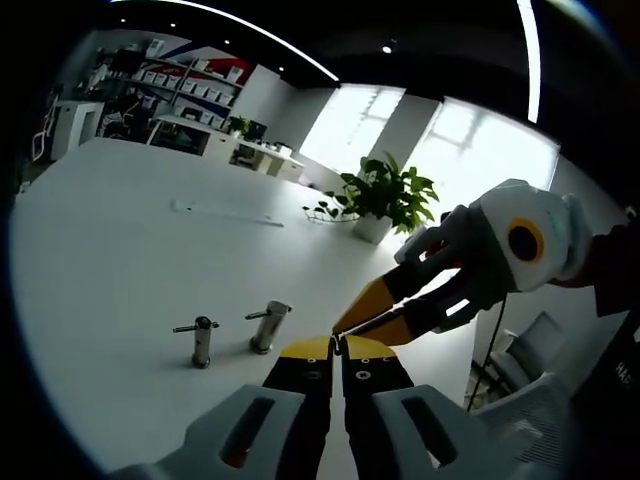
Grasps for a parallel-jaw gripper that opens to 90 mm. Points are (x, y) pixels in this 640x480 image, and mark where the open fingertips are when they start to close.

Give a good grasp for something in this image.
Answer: [[164, 363], [224, 326]]

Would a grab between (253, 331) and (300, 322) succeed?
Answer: No

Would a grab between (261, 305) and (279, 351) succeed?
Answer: Yes

